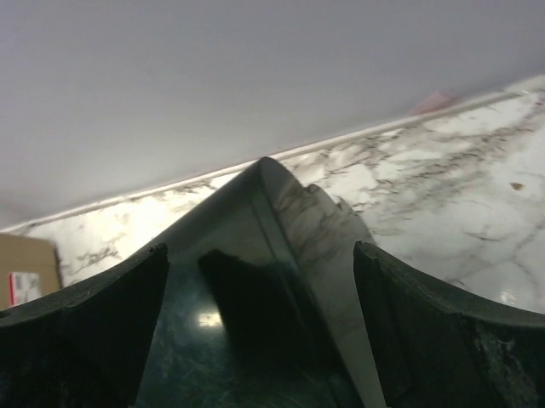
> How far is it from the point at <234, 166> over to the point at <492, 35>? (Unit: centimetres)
approximately 27.6 cm
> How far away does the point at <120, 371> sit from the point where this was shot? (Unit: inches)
approximately 4.0 in
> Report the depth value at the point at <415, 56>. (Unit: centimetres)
approximately 23.7 cm
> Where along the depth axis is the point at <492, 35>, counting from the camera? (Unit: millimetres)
approximately 220 mm
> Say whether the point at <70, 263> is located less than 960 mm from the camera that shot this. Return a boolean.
true
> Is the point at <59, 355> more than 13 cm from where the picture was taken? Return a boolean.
false
